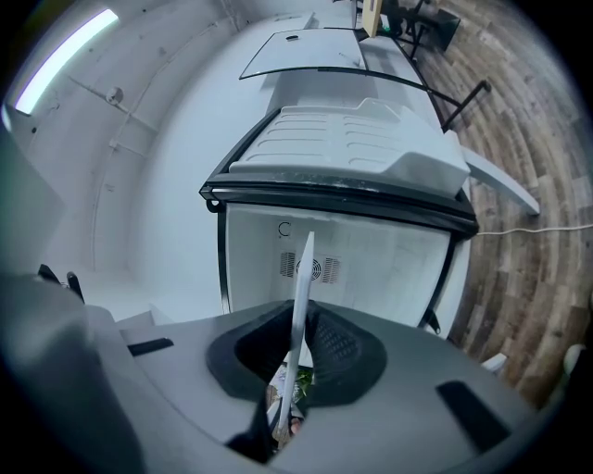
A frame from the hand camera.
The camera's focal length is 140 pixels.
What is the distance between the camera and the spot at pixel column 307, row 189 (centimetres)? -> ~16.7 centimetres
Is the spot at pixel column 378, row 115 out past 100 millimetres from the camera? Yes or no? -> yes
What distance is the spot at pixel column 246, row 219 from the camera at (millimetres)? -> ~295 millimetres
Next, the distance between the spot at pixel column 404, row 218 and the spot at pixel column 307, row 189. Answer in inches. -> ~5.4 inches
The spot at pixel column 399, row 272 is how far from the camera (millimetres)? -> ~310 millimetres
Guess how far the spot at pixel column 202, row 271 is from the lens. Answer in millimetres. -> ~716 millimetres
